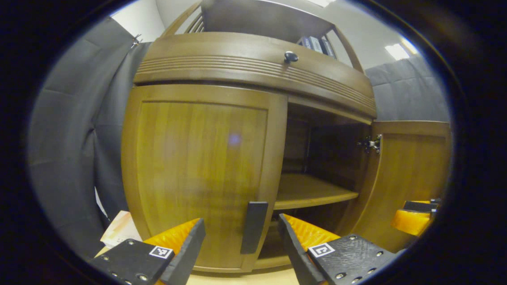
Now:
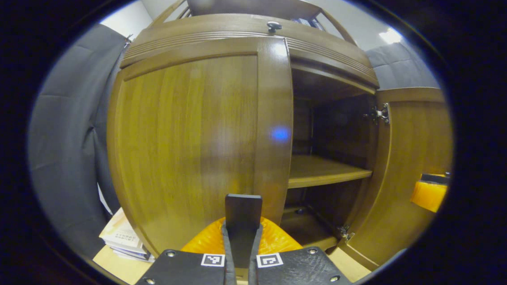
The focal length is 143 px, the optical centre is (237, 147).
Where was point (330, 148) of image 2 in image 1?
[323, 169]
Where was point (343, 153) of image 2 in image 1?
[334, 174]
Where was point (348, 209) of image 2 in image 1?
[334, 225]
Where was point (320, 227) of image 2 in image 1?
hidden
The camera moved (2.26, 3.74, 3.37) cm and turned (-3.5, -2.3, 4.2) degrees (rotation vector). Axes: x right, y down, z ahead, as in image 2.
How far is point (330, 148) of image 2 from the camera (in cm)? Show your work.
Match in image 1: (323, 169)
Lens distortion: too large to triangulate
Depth by eye ≈ 43.9 cm
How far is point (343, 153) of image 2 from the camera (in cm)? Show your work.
Match in image 1: (334, 174)
Lens distortion: too large to triangulate
Depth by eye ≈ 36.3 cm
